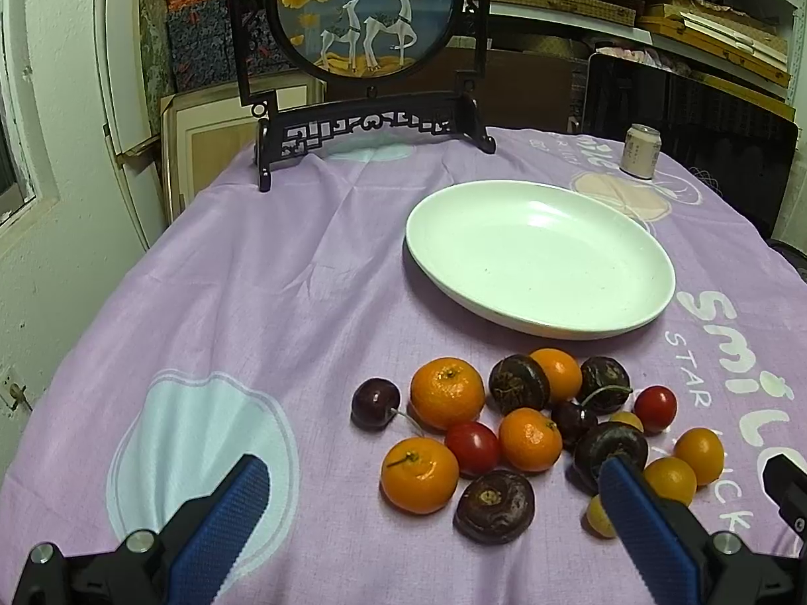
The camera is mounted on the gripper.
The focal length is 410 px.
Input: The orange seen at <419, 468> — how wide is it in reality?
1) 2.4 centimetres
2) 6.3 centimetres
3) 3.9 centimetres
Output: 3) 3.9 centimetres
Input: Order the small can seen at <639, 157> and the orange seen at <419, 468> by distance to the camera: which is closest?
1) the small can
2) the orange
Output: 2) the orange
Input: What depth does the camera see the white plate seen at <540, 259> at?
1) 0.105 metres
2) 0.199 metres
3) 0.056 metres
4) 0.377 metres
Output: 4) 0.377 metres
